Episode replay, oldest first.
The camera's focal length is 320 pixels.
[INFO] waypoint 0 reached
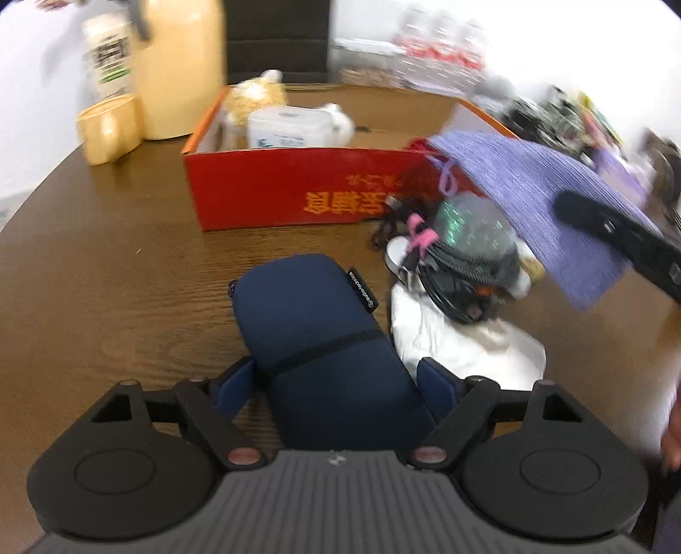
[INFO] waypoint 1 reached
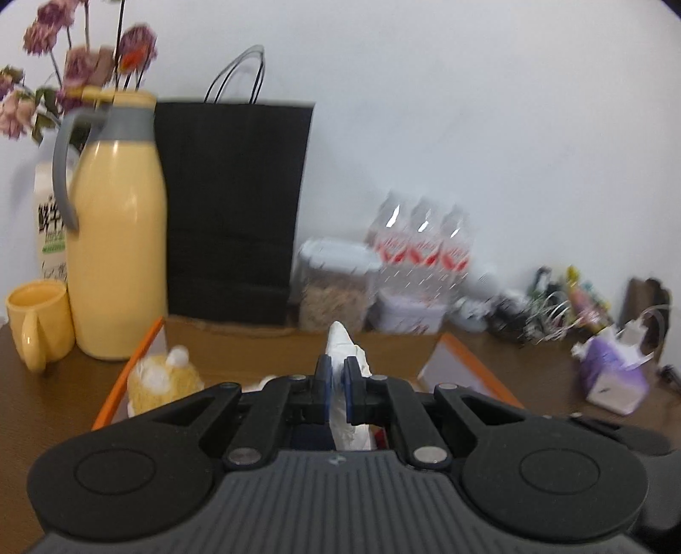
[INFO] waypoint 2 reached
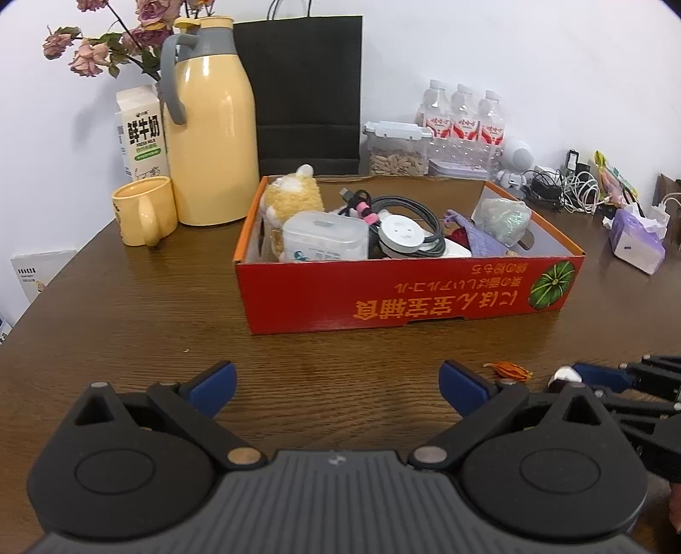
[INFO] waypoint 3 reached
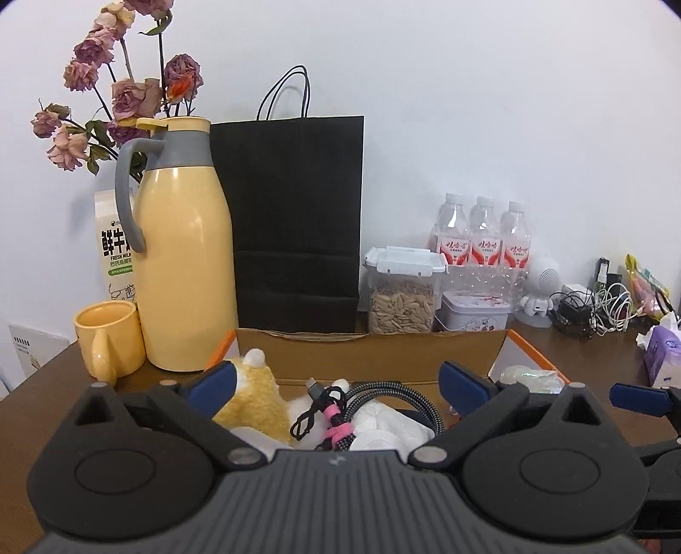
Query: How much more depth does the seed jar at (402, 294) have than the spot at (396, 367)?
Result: roughly 9.8 centimetres
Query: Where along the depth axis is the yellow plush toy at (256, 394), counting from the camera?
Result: roughly 19.8 centimetres
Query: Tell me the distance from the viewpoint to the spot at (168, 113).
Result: roughly 36.6 centimetres
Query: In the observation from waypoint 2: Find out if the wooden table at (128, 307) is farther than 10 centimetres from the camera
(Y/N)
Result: Y
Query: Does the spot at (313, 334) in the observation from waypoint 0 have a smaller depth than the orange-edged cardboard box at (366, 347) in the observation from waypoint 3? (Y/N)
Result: Y
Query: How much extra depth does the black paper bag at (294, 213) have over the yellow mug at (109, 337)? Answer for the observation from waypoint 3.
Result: roughly 14.6 centimetres
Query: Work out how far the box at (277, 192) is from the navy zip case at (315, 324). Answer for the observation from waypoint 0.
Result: roughly 12.1 centimetres
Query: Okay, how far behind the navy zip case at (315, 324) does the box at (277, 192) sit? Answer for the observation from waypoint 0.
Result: roughly 7.7 centimetres
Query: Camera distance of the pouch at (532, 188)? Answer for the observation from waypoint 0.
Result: roughly 15.7 centimetres
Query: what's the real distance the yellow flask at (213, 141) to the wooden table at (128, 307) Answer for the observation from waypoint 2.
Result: roughly 24.3 centimetres
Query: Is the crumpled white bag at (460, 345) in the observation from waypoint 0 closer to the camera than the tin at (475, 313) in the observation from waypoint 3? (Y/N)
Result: Y
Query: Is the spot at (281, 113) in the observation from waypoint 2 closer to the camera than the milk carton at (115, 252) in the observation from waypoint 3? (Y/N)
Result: N
